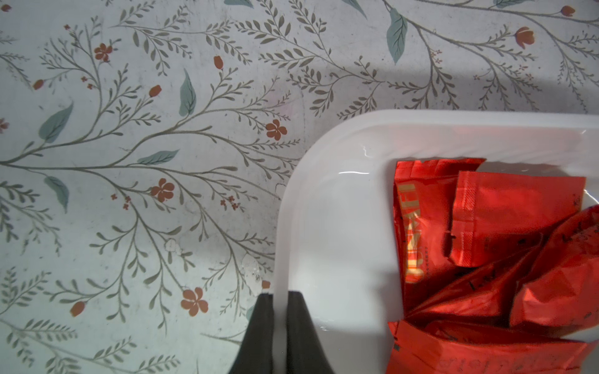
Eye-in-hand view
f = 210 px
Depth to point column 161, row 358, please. 0.14 metres
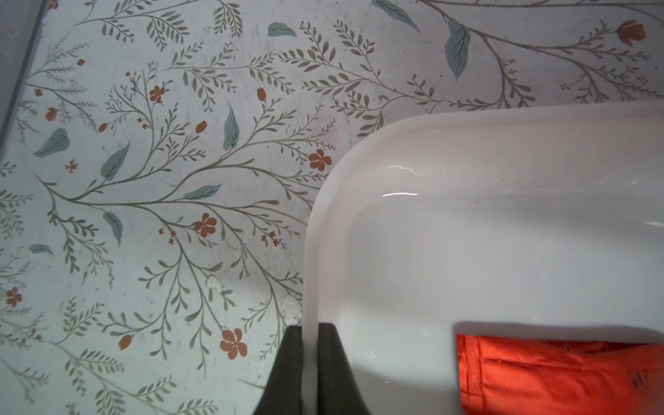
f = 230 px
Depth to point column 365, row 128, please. 0.16 metres
